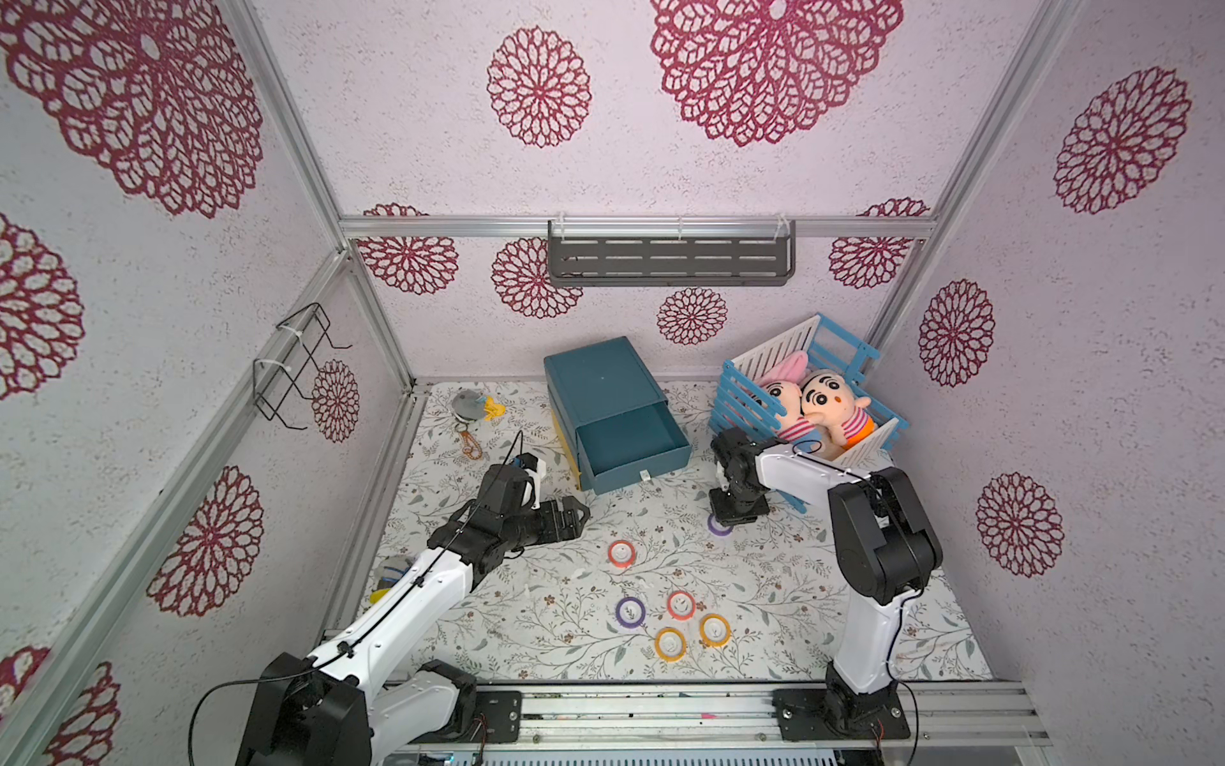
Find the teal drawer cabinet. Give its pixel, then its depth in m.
(615, 421), 0.864 m
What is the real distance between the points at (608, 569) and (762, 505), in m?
0.318
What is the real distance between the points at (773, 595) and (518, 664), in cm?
47.7
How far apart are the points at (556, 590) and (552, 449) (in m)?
0.332
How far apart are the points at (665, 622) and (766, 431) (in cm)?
42.3
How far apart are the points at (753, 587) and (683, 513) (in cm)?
19.6
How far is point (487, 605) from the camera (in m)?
0.873
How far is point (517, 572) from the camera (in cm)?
91.2
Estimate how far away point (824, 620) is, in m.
0.856
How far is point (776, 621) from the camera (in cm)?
85.6
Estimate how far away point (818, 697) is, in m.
0.775
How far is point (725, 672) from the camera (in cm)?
80.2
